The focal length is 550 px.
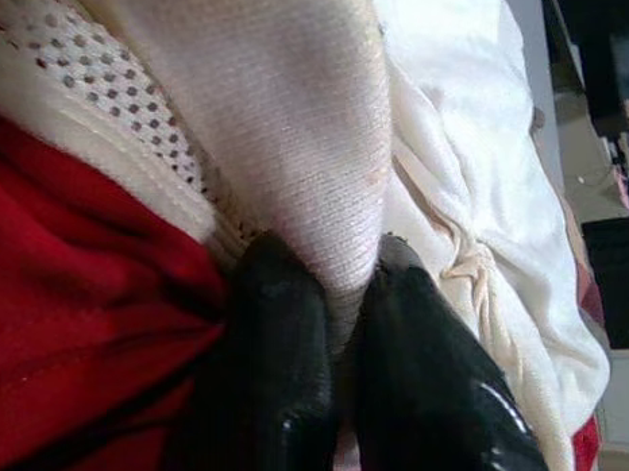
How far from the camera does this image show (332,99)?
6.9cm

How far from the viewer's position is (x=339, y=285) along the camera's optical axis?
0.246 feet

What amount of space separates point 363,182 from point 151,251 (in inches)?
1.28

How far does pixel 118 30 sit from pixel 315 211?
1.39 inches

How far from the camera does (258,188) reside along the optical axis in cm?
7.9

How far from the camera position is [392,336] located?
0.07m

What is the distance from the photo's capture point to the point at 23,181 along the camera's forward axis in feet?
0.23

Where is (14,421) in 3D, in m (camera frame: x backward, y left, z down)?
(-0.065, 0.036, 0.023)

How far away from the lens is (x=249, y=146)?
0.252ft

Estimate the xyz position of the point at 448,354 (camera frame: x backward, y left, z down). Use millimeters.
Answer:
(-67, -16, 14)

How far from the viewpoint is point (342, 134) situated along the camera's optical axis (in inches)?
2.81

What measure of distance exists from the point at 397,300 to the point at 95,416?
0.04m

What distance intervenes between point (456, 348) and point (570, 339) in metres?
0.15

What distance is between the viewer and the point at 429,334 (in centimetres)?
6.8

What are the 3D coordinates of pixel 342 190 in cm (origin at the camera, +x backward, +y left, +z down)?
(-7.3, -0.4, -0.6)

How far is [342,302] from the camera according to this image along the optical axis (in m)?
0.08

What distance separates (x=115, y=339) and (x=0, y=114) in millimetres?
34

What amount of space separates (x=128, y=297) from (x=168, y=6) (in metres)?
0.04
